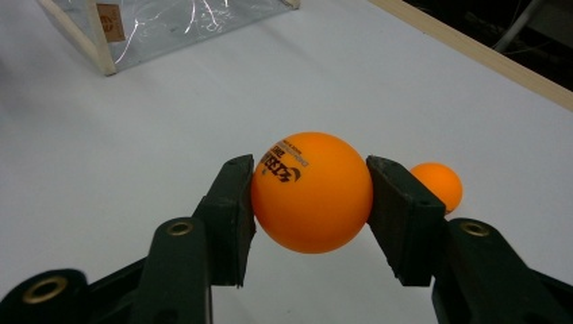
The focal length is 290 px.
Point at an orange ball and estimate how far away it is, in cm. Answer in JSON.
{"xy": [311, 185], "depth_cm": 7.4}
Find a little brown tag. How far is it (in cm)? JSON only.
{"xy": [110, 15], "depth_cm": 25.6}
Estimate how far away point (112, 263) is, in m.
0.179
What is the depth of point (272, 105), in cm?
27.4
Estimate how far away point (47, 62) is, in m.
0.276
